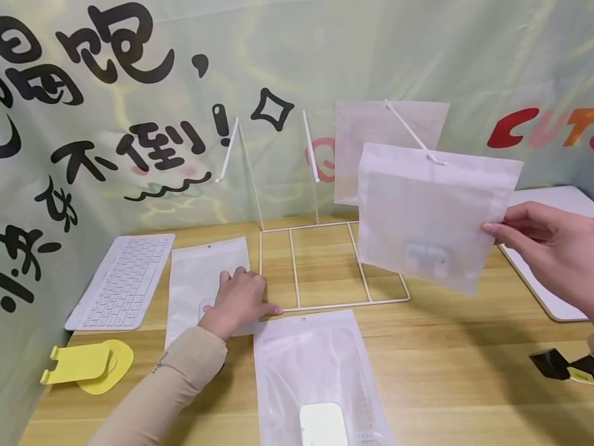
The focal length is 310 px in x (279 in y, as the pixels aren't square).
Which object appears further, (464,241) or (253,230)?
(253,230)

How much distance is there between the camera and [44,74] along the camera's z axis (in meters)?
0.428

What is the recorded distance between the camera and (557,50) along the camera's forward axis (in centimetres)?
46.4

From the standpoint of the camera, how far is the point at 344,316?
0.522m

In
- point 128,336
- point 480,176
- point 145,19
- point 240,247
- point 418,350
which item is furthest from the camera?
point 240,247

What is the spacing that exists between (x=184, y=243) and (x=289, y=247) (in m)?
0.234

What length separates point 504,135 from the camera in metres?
0.564

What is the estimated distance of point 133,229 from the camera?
71.8 cm

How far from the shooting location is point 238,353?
48.8 cm

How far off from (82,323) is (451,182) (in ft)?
2.126

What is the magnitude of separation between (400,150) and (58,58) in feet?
1.567

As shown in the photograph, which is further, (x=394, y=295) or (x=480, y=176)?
(x=394, y=295)

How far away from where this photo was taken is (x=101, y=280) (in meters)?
0.624

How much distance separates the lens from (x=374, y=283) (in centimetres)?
56.7

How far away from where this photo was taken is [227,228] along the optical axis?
709 mm

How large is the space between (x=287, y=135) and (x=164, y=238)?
1.260 ft

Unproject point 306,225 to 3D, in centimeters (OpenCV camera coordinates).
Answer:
(1.9, 0.5, 68.7)

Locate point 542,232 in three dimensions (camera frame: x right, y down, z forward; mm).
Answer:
(264, 11, 359)

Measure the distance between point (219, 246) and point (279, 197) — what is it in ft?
0.560

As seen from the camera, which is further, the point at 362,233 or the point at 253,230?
the point at 253,230

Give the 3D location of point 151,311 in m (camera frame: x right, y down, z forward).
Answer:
(-0.266, 0.178, 0.563)

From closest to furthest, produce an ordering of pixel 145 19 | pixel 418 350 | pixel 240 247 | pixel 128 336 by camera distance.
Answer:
1. pixel 145 19
2. pixel 418 350
3. pixel 128 336
4. pixel 240 247

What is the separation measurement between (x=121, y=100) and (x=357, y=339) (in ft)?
1.770
